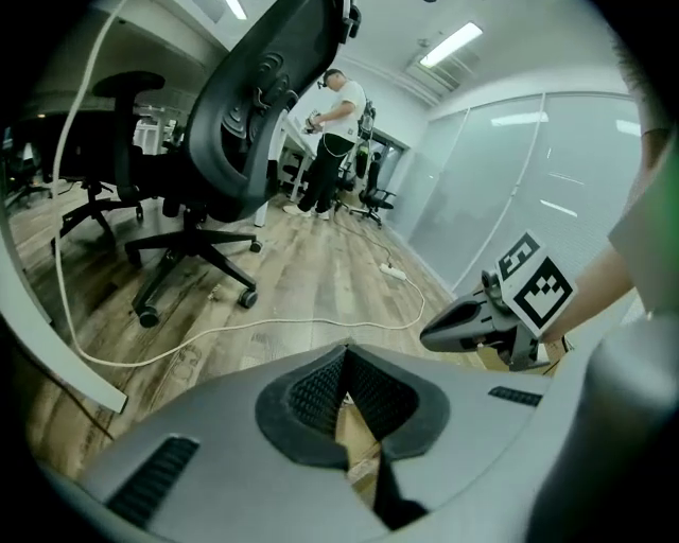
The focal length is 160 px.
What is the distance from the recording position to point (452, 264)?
1.478 meters

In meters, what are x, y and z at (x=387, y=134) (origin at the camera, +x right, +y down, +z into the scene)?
(0.933, -2.746, 2.662)

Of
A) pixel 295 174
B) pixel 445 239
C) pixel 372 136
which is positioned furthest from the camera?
pixel 372 136

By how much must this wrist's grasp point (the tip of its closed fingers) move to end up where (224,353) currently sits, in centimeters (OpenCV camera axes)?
(-34.8, 19.6, 25.8)

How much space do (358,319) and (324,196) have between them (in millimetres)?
1486

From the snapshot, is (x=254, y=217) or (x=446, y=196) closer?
(x=254, y=217)

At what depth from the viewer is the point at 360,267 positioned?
1.166 metres

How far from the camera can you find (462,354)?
732mm

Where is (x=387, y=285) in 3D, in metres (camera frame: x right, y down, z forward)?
(0.320, 0.128, 1.096)

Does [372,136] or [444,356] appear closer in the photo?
[444,356]

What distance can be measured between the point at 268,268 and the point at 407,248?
207.3 centimetres

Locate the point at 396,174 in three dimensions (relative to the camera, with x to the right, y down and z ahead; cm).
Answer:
(123.2, -213.1, 325.8)

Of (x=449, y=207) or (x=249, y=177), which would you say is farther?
(x=449, y=207)

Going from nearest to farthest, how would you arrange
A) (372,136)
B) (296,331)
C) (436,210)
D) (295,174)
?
(296,331) < (436,210) < (295,174) < (372,136)

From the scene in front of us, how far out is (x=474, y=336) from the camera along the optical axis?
0.138 m

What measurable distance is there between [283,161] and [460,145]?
2.668 metres

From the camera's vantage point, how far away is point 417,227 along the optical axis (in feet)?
7.199

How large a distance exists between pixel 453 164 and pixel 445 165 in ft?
0.575

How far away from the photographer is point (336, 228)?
1780 millimetres

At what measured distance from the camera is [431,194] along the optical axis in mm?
2030

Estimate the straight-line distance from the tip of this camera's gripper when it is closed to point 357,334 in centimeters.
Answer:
57.2

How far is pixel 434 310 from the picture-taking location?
1052 millimetres

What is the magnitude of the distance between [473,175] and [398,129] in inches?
87.22

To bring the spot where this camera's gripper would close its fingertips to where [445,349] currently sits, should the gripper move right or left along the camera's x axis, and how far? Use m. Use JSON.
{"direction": "right", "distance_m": 0.117}

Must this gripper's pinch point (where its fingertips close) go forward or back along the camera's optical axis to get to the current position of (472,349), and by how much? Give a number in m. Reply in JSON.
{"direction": "forward", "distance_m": 0.032}

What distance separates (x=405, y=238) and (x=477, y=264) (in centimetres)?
132.7

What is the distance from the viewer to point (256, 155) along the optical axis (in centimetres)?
33.0
